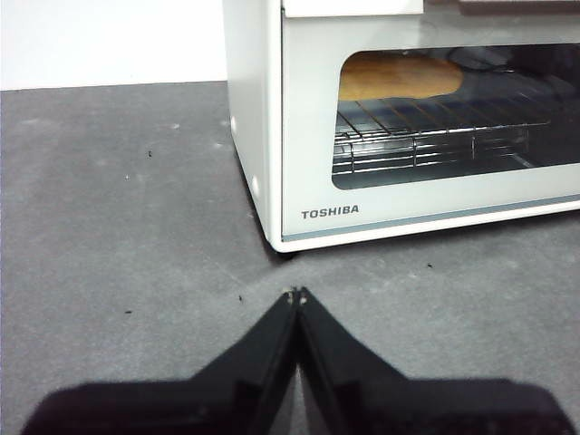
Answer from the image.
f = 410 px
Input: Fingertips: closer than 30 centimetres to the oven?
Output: yes
